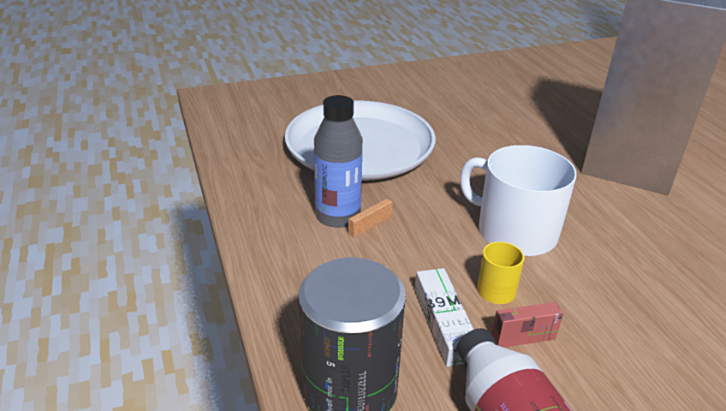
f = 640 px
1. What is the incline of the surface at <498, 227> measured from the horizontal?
around 89 degrees
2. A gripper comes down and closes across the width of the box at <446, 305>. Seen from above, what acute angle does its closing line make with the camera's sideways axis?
around 13 degrees
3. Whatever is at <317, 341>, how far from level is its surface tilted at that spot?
around 90 degrees
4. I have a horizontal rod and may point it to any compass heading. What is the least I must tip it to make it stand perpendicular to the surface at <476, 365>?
around 34 degrees
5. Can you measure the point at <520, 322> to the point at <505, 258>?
around 84 millimetres
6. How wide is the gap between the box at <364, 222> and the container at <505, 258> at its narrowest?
around 129 millimetres
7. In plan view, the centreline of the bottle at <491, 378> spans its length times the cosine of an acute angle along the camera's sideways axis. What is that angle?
around 69 degrees
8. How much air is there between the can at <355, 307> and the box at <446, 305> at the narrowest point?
around 46 millimetres
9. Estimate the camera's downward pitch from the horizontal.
around 36 degrees
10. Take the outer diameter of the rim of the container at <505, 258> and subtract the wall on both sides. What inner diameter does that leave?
around 34 millimetres
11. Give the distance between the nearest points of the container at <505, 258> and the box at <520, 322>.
around 36 millimetres
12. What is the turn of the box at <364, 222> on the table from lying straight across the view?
around 43 degrees
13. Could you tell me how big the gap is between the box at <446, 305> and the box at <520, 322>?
around 22 millimetres
